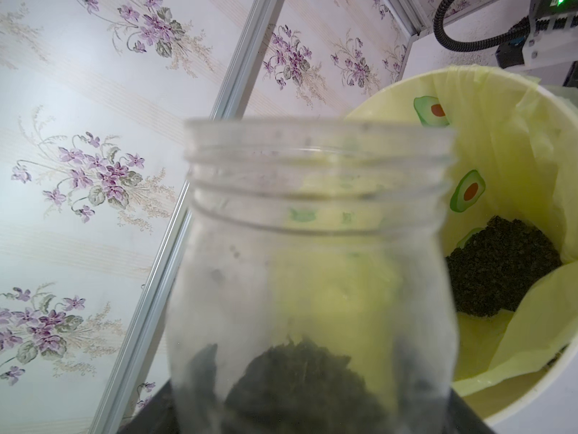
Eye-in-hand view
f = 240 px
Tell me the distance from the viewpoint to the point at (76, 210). Approximately 368 millimeters.
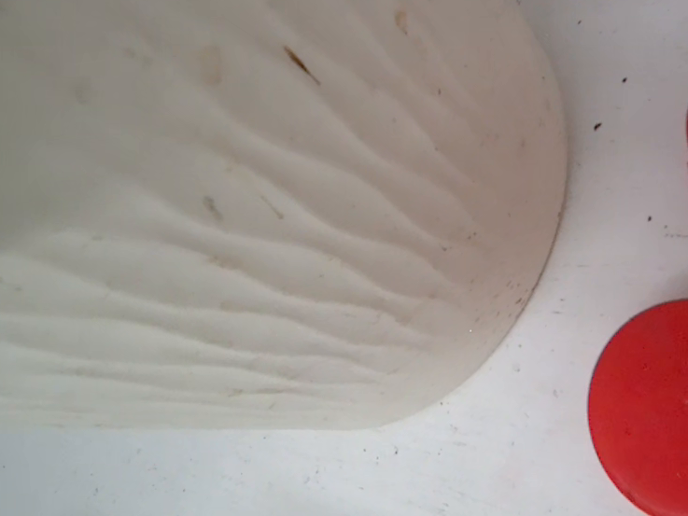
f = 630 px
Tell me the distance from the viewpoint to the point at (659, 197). Approximately 226 millimeters.
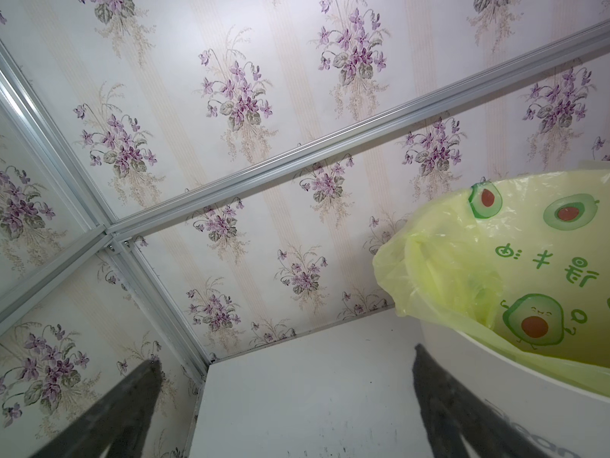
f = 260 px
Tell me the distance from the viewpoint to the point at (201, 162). Approximately 458 millimeters.
